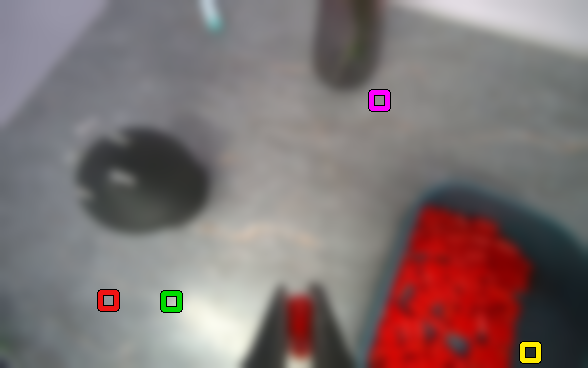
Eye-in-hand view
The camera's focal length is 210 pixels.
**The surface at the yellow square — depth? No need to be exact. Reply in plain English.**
The image puts the surface at the yellow square at a depth of 213 millimetres.

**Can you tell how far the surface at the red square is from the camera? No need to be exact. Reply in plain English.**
The surface at the red square sits 294 millimetres from the camera.

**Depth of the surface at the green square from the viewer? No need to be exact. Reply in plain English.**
In camera coordinates, the surface at the green square has a depth of 285 millimetres.

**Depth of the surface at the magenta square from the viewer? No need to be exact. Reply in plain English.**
Measured from the camera, the surface at the magenta square is 322 millimetres away.

